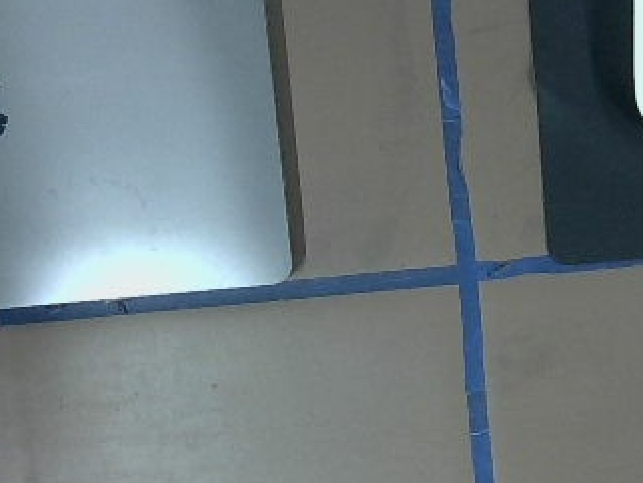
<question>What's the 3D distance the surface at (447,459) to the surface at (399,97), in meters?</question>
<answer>0.190 metres.</answer>
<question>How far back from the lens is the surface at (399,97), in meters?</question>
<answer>0.477 metres.</answer>
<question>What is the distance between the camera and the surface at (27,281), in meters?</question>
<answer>0.501 metres.</answer>
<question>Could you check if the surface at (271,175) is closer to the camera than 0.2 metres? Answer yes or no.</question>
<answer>No.</answer>
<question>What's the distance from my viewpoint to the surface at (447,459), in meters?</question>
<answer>0.483 metres.</answer>
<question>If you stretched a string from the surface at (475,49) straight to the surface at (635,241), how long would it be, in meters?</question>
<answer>0.126 metres.</answer>
